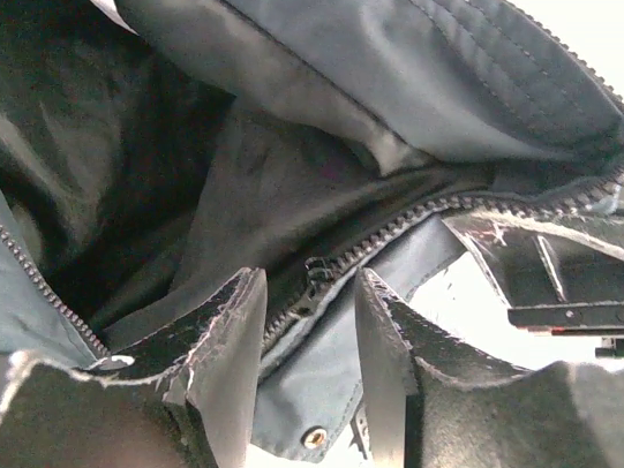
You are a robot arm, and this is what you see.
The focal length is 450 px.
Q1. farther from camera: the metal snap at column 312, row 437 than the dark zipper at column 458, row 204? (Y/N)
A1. Y

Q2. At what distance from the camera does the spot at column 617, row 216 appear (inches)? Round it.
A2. Approximately 6in.

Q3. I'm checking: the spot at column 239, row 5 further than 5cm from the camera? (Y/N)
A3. Y

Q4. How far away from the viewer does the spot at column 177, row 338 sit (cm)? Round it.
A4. It's about 9cm away.

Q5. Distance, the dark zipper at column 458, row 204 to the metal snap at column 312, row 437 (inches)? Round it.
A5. ~4in

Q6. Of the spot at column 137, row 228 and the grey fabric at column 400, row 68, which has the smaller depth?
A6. It's the grey fabric at column 400, row 68.

